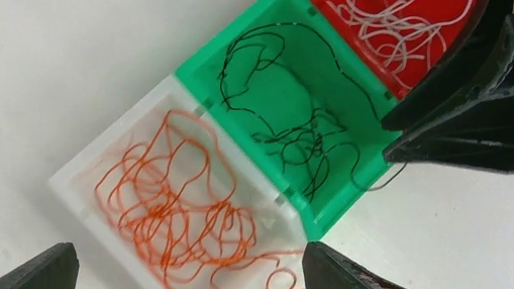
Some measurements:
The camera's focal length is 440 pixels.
**Question:** Considering only the image, should the green tray at 278,78 be slid left or right to align with the gripper? Format: JSON
**Answer:** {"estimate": "left"}

**Question:** Picture the gripper moving 600 millimetres forward the way it points: would its fingertips end up short of the green tray at 278,78? Format: JSON
**Answer:** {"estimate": false}

